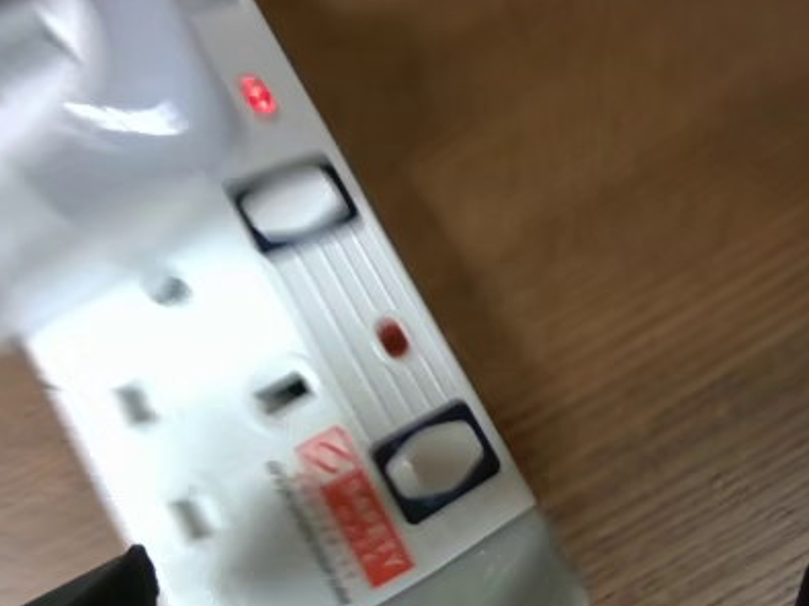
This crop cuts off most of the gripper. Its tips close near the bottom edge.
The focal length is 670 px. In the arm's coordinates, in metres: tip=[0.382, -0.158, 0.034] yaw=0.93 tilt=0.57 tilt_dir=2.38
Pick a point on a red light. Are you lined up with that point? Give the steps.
Red light: pixel (259, 95)
Where the gripper would land: (466, 563)
Offset right in the picture ≈ -0.041 m
Offset up in the picture ≈ 0.087 m
Picture right, in the arm's axes = (cos(yaw), sin(yaw)) = (cos(0.93), sin(0.93)) = (0.598, 0.802)
Picture up, in the arm's axes = (-sin(yaw), cos(yaw)) = (-0.802, 0.598)
Move = offset right · picture right + offset up · picture up = -0.041 · (0.598, 0.802) + 0.087 · (-0.802, 0.598) = (-0.094, 0.019) m
Goal = tip + move = (0.382, -0.158) + (-0.094, 0.019) = (0.288, -0.139) m
Distance to move = √((-0.094)² + 0.019²) = 0.096 m
Lined up (within 0.02 m)? 0.096 ≥ 0.02, so no
